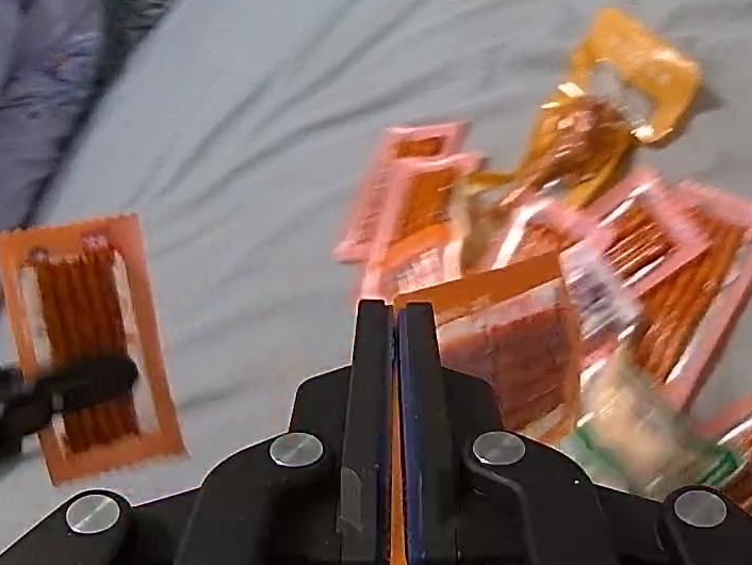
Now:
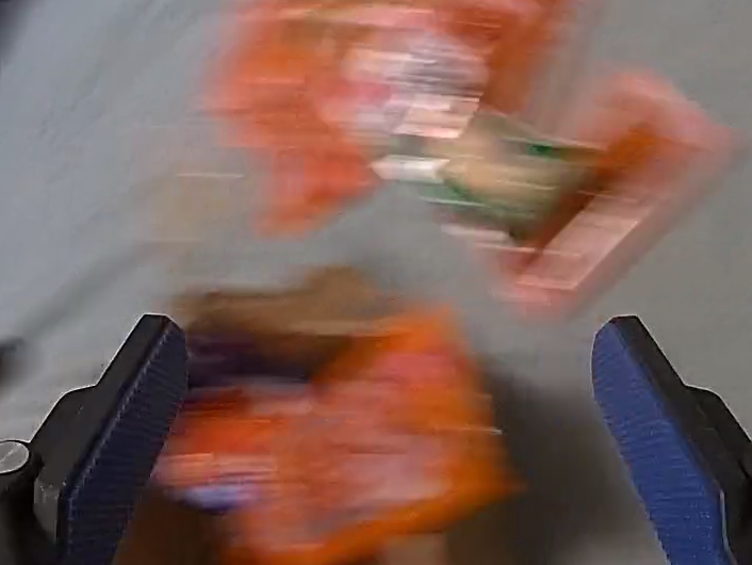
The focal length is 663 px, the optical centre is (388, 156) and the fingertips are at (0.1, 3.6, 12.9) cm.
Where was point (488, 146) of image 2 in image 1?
[625, 404]
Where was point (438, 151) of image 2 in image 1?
[572, 393]
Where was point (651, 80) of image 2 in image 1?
out of view
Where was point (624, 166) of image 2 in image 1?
out of view
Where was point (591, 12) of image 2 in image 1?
out of view
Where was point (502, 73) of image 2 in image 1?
[652, 313]
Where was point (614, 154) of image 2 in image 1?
[751, 445]
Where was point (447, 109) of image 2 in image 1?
[589, 345]
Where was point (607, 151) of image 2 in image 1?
[745, 441]
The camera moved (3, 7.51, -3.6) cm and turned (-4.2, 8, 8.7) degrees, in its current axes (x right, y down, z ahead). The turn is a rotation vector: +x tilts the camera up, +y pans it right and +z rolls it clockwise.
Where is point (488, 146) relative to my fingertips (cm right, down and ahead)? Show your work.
Match in image 1: (625, 404)
Lens distortion: too large to triangulate
Estimated depth ≈ 30.6 cm
Right of the camera = (x − centre x) × depth ÷ focal length = (488 − 388) × 30.6 ÷ 663 = 4.6 cm
Down from the camera = (y − centre y) × depth ÷ focal length = (146 − 156) × 30.6 ÷ 663 = -0.5 cm
Offset = (right, down, depth) − fingertips = (4.6, -0.5, 30.6) − (0.1, 3.6, 12.9) = (4.5, -4.1, 17.7) cm
Between the fingers? no
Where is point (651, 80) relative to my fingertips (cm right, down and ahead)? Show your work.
Match in image 1: out of view, so can't triangulate
Estimated depth ≈ 27.2 cm
Right of the camera ≈ 11.5 cm
Down from the camera ≈ -3.3 cm
Offset = (right, down, depth) − fingertips = (11.5, -3.3, 27.2) − (0.1, 3.6, 12.9) = (11.4, -6.9, 14.3) cm
Between the fingers? no
